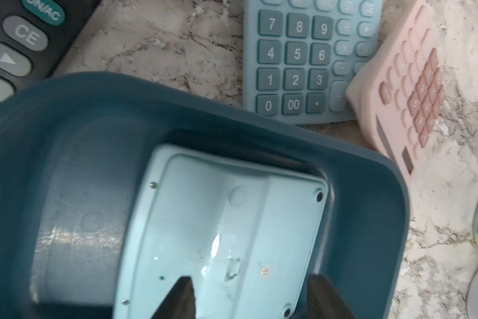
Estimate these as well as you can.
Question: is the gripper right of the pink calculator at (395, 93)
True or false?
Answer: false

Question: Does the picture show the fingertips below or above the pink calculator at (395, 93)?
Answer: below

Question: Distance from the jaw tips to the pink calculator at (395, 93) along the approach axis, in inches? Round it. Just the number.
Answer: 6

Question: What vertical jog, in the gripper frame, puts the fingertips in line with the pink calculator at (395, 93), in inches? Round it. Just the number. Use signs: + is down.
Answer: -1

